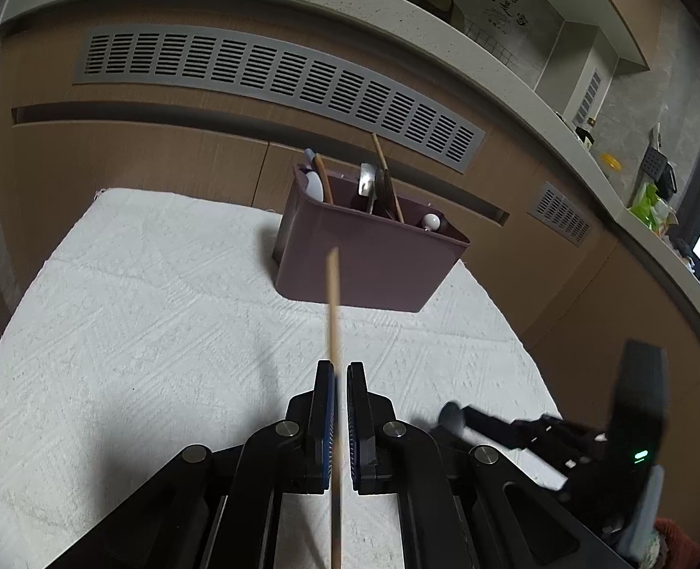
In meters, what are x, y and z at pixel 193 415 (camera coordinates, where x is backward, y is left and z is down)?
(-0.159, 0.099, 0.083)

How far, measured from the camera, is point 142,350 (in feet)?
0.567

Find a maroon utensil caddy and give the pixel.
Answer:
[376,264]

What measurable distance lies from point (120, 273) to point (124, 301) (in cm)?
3.6

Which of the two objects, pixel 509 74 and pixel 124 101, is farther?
pixel 509 74

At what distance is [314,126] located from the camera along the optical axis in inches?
13.16

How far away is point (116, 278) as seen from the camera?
0.204 m

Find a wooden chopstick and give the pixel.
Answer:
(333, 313)

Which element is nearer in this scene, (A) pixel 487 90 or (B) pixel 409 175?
(A) pixel 487 90

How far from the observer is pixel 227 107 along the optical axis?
289 mm

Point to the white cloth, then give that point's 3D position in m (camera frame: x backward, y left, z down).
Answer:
(143, 332), at (-0.183, 0.154, 0.036)

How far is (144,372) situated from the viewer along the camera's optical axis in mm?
162

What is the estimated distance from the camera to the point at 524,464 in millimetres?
221

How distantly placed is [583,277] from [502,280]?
1.060 feet

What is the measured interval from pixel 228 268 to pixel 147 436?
0.585 feet

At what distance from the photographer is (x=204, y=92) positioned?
26.8 cm

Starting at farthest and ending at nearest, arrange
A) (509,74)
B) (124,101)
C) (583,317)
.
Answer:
(583,317) > (509,74) > (124,101)

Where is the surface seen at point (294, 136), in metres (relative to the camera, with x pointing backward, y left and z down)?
(-0.344, 0.069, -0.189)

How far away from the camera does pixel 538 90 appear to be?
813mm

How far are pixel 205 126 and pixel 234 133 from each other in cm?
3.9
